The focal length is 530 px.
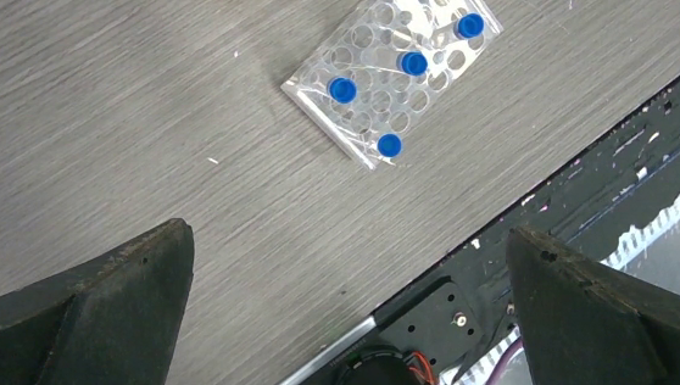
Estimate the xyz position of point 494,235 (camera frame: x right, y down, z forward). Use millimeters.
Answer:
(128, 35, 433)

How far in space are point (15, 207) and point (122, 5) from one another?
0.443ft

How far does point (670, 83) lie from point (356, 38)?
1.020 ft

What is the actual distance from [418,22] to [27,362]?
1.000 feet

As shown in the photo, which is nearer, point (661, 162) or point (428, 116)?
point (428, 116)

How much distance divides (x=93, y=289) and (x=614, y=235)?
48.1 cm

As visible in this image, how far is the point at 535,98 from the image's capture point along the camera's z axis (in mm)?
412

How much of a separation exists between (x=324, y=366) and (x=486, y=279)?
150 millimetres

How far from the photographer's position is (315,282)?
0.392m

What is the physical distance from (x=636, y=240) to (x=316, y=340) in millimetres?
314

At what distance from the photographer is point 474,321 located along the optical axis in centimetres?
43.9

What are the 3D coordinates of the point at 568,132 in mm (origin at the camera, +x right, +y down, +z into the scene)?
(191, -50, 431)

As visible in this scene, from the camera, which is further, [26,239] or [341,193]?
[341,193]

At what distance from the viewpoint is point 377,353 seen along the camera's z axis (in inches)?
15.95

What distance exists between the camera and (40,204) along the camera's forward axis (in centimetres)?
31.9

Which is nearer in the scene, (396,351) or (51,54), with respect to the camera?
(51,54)

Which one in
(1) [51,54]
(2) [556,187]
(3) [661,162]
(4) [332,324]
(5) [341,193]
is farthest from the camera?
(3) [661,162]

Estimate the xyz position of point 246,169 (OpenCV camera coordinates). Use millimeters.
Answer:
(-62, -15, 354)

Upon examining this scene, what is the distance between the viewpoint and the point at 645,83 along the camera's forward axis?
0.444 meters

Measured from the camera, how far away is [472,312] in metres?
0.437

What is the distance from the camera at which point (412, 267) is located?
0.416 m

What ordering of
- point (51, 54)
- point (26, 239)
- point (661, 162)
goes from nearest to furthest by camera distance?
1. point (51, 54)
2. point (26, 239)
3. point (661, 162)

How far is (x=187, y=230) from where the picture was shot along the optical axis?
0.149 m
